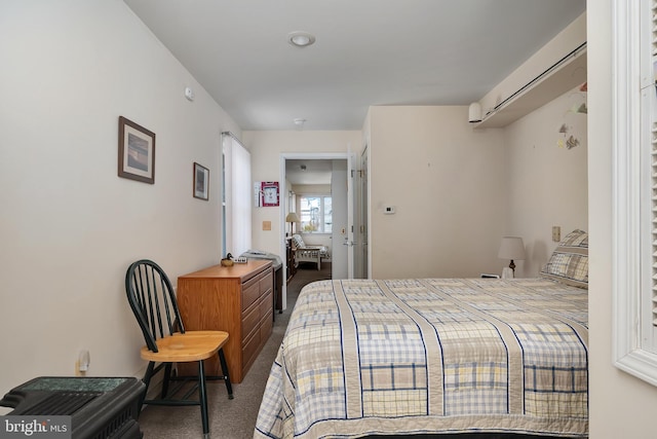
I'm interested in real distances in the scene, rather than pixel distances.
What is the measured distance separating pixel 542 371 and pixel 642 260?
0.77 metres

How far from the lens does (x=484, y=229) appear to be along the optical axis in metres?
3.91

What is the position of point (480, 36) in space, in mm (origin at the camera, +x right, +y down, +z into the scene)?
(1079, -1293, 2465)

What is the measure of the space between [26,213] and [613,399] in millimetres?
2112

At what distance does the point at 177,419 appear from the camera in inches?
82.8

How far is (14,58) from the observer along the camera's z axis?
1.34 metres

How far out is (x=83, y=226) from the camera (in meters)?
1.72

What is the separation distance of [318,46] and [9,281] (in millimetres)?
2245

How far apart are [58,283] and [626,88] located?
7.12ft

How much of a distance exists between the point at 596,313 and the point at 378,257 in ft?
9.50

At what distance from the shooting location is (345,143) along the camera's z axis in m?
4.87

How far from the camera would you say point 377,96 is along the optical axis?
358 cm

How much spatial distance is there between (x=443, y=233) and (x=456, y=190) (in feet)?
1.66

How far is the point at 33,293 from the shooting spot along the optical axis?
143 centimetres

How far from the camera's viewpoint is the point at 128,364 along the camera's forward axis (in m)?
2.16

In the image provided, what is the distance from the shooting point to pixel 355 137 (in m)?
4.88

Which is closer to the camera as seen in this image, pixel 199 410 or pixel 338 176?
pixel 199 410

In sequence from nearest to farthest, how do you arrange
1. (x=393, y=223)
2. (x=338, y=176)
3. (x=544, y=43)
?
(x=544, y=43), (x=393, y=223), (x=338, y=176)

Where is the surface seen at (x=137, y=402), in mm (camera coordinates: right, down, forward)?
(-449, 429, 817)

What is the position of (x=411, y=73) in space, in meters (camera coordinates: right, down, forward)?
(0.73, -1.28, 3.06)

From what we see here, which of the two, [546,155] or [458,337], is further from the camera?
[546,155]

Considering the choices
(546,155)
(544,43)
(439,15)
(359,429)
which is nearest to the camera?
(359,429)

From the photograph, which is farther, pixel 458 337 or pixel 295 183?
pixel 295 183
